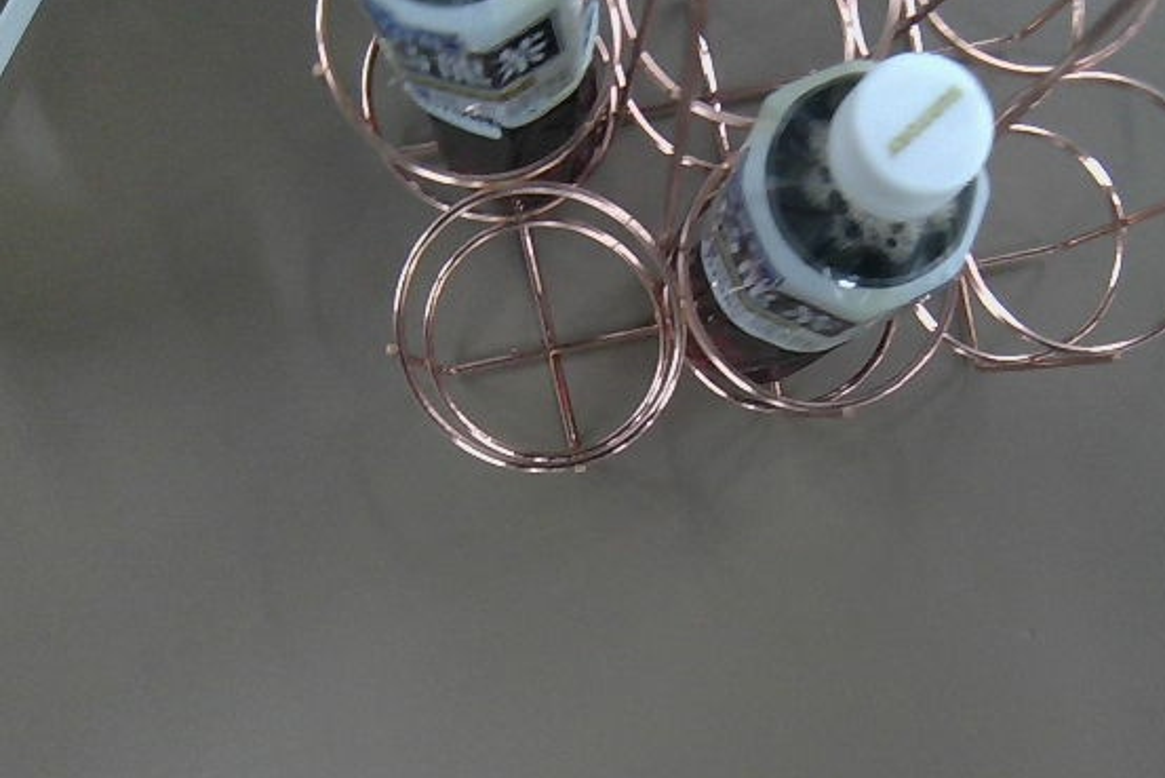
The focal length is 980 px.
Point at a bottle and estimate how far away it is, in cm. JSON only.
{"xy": [845, 218], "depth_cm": 24.0}
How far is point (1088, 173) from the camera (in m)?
0.443
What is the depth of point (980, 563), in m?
0.447
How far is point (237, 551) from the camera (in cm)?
42.0
